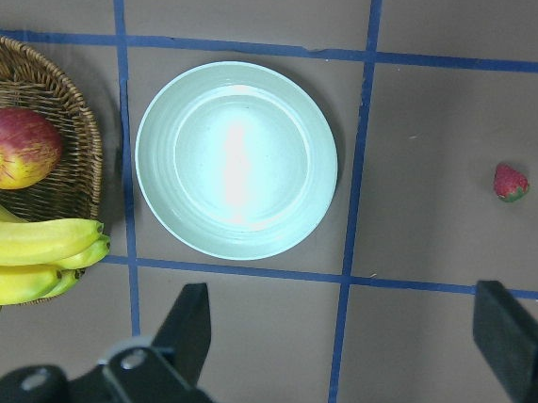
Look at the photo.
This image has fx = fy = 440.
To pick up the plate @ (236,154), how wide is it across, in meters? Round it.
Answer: About 0.19 meters.
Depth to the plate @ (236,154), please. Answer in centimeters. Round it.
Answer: Roughly 44 centimeters.
